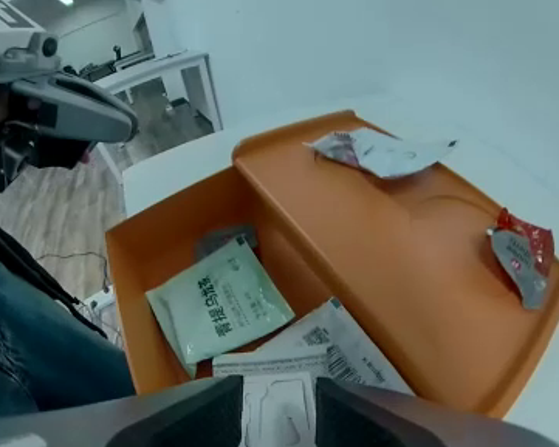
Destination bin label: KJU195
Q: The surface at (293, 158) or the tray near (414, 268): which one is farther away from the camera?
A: That's the surface at (293, 158).
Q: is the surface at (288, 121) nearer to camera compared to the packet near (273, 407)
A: No.
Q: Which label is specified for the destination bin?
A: The label specified for the destination bin is KJU195.
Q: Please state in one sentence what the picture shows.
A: The picture shows several small packets and wrappers in an orange container on a white surface, viewed from above a gripper.
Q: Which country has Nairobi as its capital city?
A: Nairobi is the capital city of Kenya.
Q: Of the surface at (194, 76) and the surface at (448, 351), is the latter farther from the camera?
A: No.
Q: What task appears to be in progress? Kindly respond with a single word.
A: Sorting
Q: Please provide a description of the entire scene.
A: An orange container with a deeper section and a shallower section rests on a white surface, with several packets and wrappers lying in both sections. A grey and black mechanical device is visible at the upper left, and part of a gripper appears along the bottom edge. In the background there are a white table and a wood-patterned floor.
